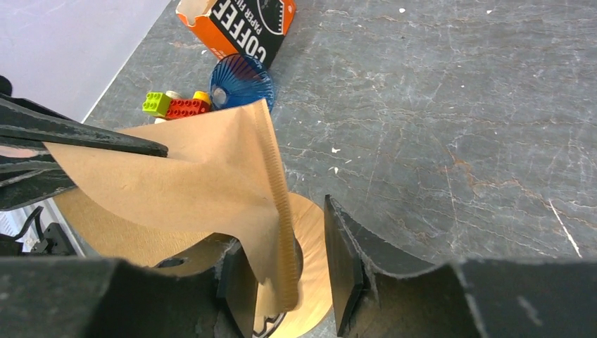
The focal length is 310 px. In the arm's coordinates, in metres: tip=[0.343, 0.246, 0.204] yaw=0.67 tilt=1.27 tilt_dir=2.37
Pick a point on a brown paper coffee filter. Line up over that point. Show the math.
Brown paper coffee filter: at (210, 189)
Going straight down, the gripper lands at: (293, 204)
Error right in the picture ≈ -0.017 m
Error up in the picture ≈ -0.003 m
Picture right, in the arm's axes = (cos(yaw), sin(yaw)) = (cos(0.67), sin(0.67)) = (0.784, 0.621)
Picture up, in the arm's axes = (-sin(yaw), cos(yaw)) = (-0.621, 0.784)
Move = error right × picture right + error up × picture up = -0.017 × (0.784, 0.621) + (-0.003) × (-0.621, 0.784) = (-0.011, -0.013) m
Goal = tip + move = (0.343, 0.246) + (-0.011, -0.013) = (0.332, 0.233) m
Distance to move = √((-0.011)² + (-0.013)²) = 0.017 m
Lined up before moving (within 0.02 m)? 0.017 < 0.02, so yes
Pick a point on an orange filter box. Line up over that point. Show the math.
Orange filter box: at (239, 26)
Going straight down, the gripper lands at: (293, 204)
Error right in the picture ≈ -0.118 m
Error up in the picture ≈ 0.260 m
Picture right, in the arm's axes = (cos(yaw), sin(yaw)) = (cos(0.67), sin(0.67)) = (0.784, 0.621)
Picture up, in the arm's axes = (-sin(yaw), cos(yaw)) = (-0.621, 0.784)
Move = error right × picture right + error up × picture up = -0.118 × (0.784, 0.621) + 0.260 × (-0.621, 0.784) = (-0.254, 0.131) m
Goal = tip + move = (0.343, 0.246) + (-0.254, 0.131) = (0.089, 0.377) m
Distance to move = √((-0.254)² + 0.131²) = 0.286 m
Lined up before moving (within 0.02 m)? 0.286 ≥ 0.02, so no
